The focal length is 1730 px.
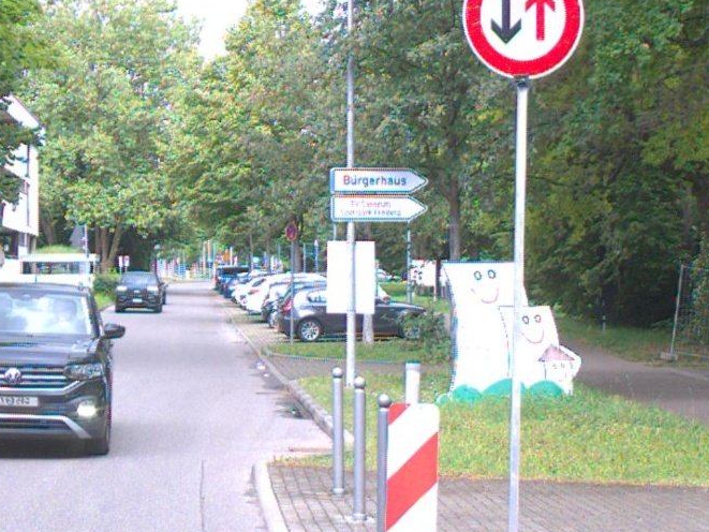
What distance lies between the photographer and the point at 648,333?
150 feet

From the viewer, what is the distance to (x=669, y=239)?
4647 centimetres

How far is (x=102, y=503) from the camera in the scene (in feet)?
41.1

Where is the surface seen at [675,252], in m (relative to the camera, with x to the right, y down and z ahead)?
(8.44, -0.34, 46.37)

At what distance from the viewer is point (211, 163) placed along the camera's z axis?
2526 inches

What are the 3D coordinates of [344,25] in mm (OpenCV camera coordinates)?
(-154, -3481, 26316)

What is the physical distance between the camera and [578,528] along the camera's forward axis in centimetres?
1143

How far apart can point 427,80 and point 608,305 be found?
101 ft

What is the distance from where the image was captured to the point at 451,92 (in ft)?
85.1

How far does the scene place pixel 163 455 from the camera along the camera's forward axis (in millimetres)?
16297

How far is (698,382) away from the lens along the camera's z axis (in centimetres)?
3084

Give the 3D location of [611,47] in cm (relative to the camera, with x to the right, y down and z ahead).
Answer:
(349, -282, 2387)

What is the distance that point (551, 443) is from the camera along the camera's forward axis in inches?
671
